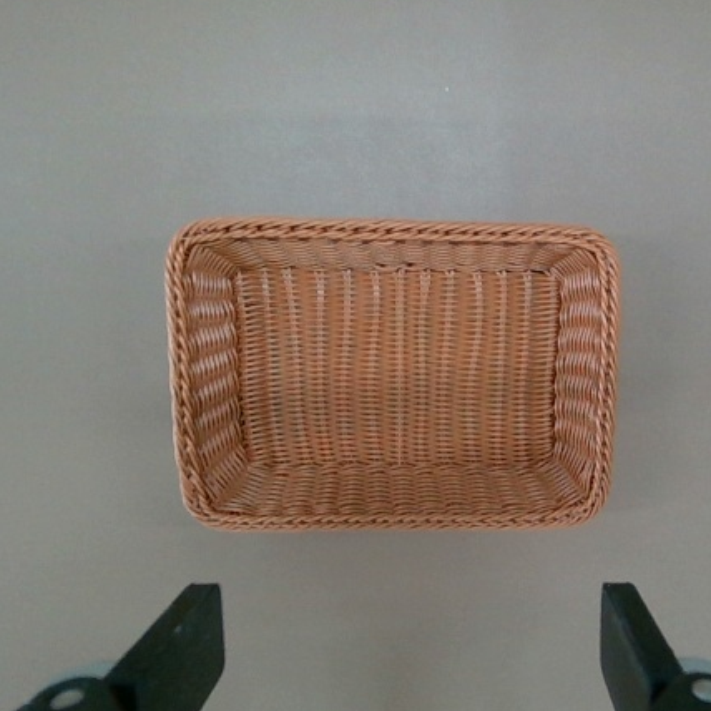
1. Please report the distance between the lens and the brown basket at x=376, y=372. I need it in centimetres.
Roughly 55.4 centimetres
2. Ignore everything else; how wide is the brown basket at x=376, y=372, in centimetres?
Roughly 24.0 centimetres
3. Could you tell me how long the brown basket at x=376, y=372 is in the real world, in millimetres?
Roughly 343 millimetres
